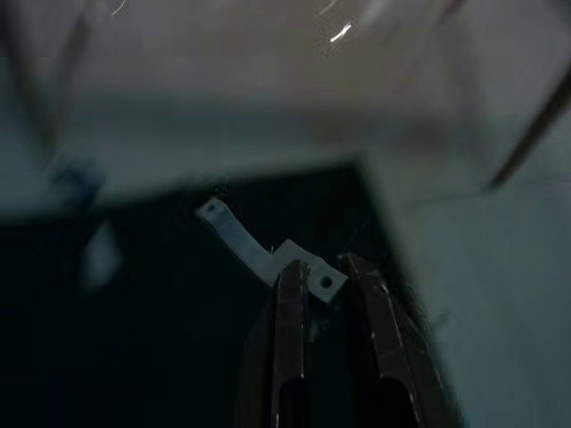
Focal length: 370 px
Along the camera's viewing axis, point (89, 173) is 87 centimeters out.
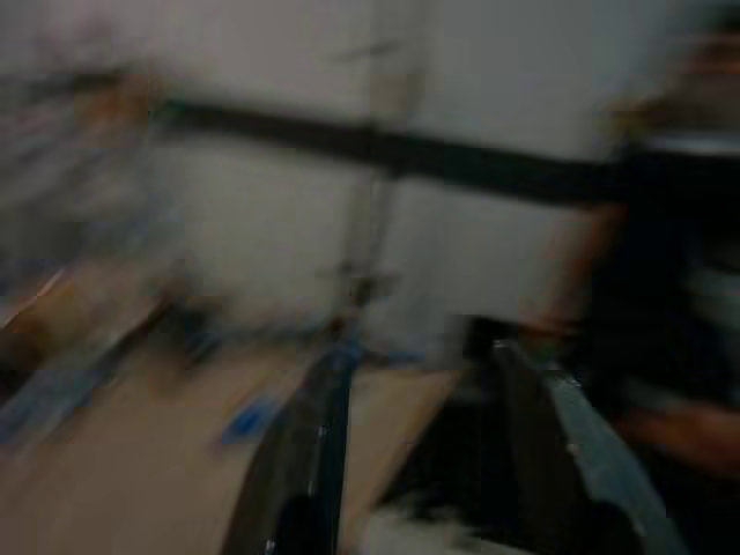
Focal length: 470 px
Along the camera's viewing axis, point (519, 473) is 9 centimeters out.
